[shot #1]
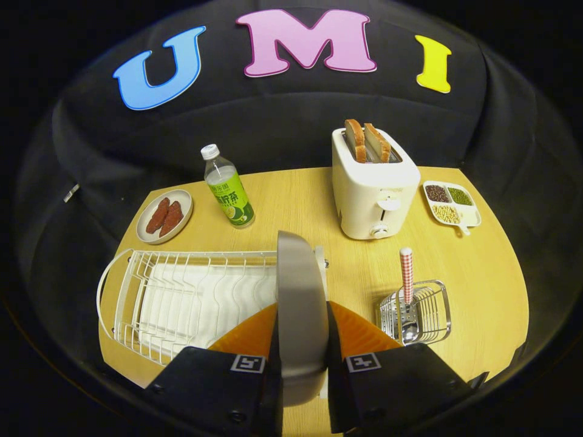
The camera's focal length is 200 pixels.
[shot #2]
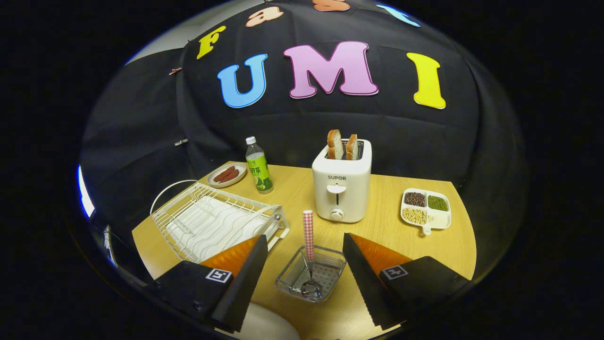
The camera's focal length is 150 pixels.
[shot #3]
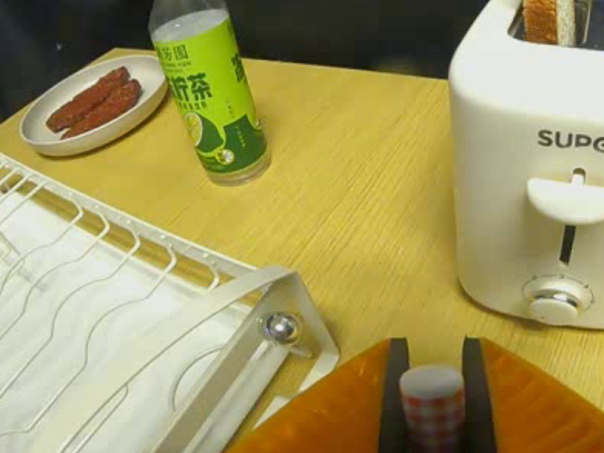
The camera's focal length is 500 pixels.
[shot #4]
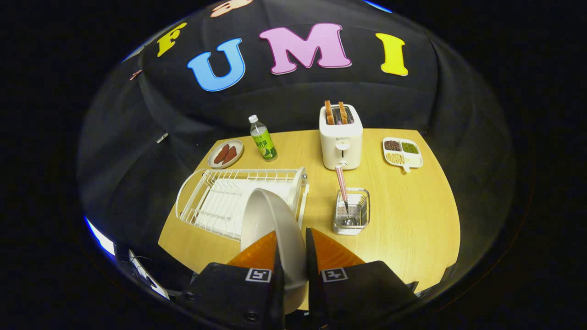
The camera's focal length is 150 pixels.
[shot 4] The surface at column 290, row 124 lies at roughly 72 cm from the camera.
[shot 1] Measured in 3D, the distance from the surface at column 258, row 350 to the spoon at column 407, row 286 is 19 cm.
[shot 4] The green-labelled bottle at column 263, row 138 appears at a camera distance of 49 cm.
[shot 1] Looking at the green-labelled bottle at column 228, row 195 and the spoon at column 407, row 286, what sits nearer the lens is the spoon.
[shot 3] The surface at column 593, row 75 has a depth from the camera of 15 cm.
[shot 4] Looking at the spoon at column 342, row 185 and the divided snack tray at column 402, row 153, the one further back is the divided snack tray.
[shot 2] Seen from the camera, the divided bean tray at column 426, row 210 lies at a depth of 29 cm.
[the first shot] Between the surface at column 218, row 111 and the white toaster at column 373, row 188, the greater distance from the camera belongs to the surface at column 218, row 111.
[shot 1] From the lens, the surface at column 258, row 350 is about 8 cm away.
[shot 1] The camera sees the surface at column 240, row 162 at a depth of 58 cm.
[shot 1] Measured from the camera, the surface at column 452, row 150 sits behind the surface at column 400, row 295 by 35 cm.
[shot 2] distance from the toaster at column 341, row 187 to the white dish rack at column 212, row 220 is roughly 40 cm
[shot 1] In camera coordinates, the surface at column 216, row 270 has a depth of 35 cm.
